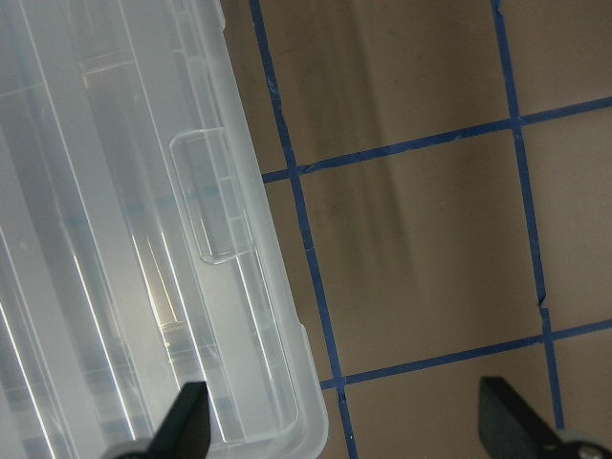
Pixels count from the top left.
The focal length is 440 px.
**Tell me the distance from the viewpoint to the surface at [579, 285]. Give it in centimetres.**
48.0 centimetres.

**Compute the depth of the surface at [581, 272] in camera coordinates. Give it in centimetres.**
About 47.8 centimetres.

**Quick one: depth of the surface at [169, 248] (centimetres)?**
The surface at [169, 248] sits about 45.3 centimetres away.

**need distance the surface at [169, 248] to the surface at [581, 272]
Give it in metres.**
The distance is about 0.440 metres.

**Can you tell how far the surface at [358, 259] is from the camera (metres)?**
Estimated at 0.474 metres.

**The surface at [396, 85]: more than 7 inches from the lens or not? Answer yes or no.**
Yes.

